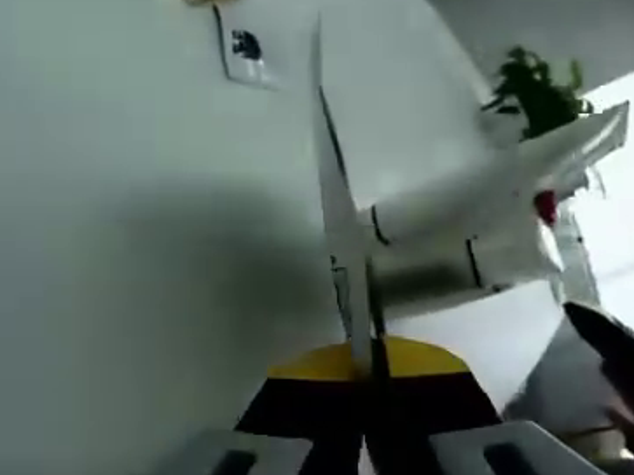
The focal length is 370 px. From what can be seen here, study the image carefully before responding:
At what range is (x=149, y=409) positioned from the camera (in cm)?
11.8

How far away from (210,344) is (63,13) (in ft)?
0.542

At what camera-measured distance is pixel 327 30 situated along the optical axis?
12.97 inches

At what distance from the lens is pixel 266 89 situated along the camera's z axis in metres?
0.229

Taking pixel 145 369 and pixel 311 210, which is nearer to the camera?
pixel 145 369

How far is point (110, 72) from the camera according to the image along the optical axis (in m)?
0.140

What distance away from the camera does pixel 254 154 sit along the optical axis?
20.4 cm

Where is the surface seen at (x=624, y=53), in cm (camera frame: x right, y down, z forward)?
(212.4, -117.9, 165.2)

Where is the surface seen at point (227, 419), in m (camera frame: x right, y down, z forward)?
(-0.039, 0.079, 0.142)

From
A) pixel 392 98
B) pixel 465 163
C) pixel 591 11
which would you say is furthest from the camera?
pixel 591 11

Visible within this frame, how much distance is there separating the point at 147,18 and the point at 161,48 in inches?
0.83

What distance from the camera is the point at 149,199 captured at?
14.6 cm

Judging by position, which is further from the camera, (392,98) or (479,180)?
(392,98)

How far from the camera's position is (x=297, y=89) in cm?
25.8

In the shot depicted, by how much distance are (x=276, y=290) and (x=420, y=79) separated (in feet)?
1.608

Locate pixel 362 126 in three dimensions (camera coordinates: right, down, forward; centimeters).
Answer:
(4.1, -10.0, 32.3)

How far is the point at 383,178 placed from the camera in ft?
1.054

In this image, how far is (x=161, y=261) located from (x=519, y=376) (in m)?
0.546

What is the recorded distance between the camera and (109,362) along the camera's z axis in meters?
0.113

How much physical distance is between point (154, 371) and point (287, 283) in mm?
88

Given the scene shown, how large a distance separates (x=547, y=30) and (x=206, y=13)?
285.3cm

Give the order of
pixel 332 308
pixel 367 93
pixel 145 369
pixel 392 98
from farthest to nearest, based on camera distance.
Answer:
pixel 392 98, pixel 367 93, pixel 332 308, pixel 145 369

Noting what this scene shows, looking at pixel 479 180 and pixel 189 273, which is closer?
pixel 189 273
